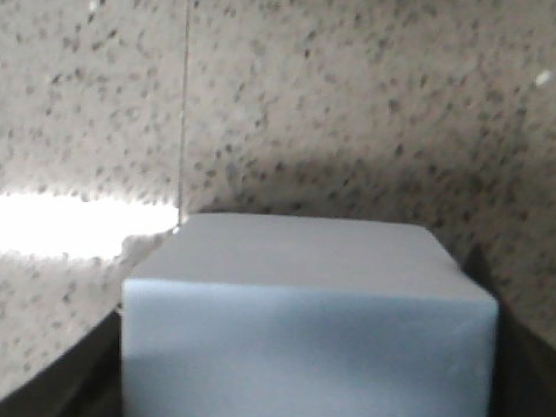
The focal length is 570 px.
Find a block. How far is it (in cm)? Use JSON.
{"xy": [305, 305], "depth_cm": 8.7}
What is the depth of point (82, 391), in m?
0.079
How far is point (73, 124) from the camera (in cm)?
14.6
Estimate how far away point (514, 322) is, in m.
0.094
